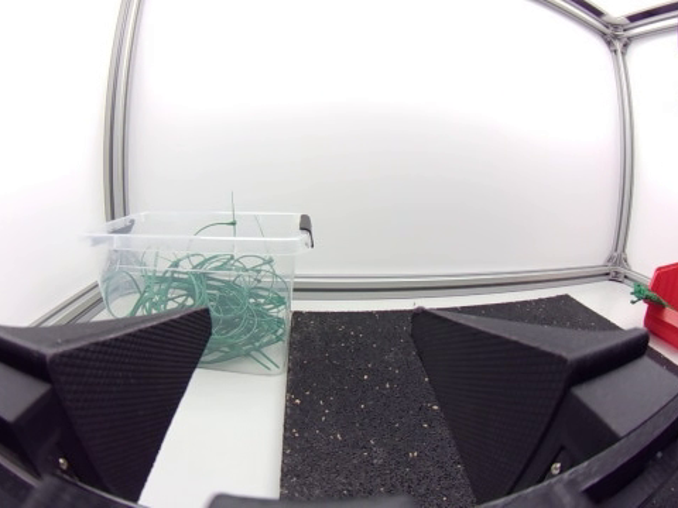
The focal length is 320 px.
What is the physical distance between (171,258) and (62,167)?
0.31 m

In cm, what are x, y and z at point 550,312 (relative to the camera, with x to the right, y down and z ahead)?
(40.7, 11.9, 51.3)

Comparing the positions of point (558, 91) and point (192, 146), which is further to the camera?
point (558, 91)

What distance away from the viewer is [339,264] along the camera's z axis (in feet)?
2.11

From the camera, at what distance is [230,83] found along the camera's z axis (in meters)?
0.52

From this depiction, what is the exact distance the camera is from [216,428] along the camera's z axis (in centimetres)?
26.5

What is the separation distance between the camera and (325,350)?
41.2 cm

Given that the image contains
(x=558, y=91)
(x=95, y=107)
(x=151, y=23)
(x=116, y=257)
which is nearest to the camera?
(x=116, y=257)

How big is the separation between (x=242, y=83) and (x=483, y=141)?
20.04 inches

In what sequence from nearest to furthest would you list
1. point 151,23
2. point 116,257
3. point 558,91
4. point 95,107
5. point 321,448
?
point 321,448, point 116,257, point 95,107, point 151,23, point 558,91

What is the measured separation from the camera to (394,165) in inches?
23.69

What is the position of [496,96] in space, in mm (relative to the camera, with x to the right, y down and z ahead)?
(356, -336, 584)

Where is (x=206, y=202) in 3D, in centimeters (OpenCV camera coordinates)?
(-25.5, -9.8, 57.6)

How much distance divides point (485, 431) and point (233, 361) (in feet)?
1.16

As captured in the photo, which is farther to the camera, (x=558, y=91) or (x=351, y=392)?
(x=558, y=91)

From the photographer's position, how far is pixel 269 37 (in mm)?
498

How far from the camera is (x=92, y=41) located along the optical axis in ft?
1.14

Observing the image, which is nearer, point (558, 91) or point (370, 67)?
point (370, 67)

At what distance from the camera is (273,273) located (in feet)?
1.05

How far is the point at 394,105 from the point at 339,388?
1.662 ft

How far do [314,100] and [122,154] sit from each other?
1.288 ft

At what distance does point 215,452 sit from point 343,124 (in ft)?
1.81

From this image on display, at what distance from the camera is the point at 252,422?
0.28m
